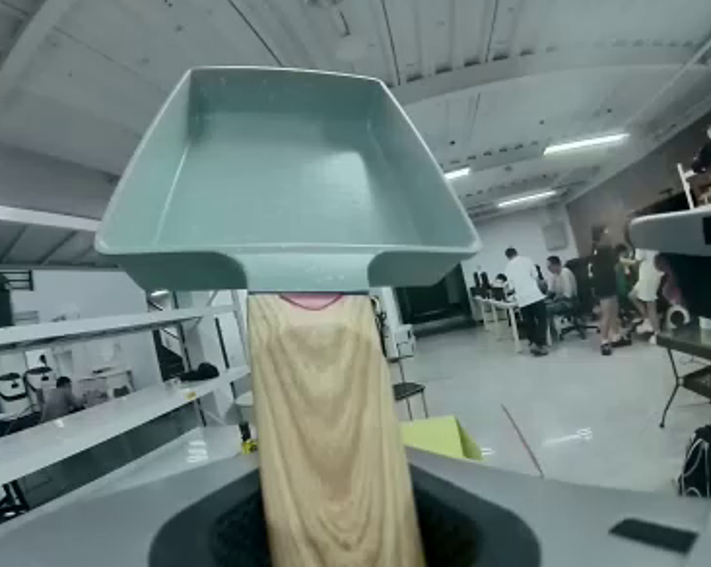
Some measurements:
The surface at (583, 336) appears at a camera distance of 3.81 meters.
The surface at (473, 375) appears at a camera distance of 3.64 meters.
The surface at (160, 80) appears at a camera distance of 1.40 meters.
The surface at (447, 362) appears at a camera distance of 4.49 meters.
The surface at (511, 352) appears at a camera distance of 4.18 meters.
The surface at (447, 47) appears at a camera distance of 1.79 meters.
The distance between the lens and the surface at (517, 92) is 2.45 meters.
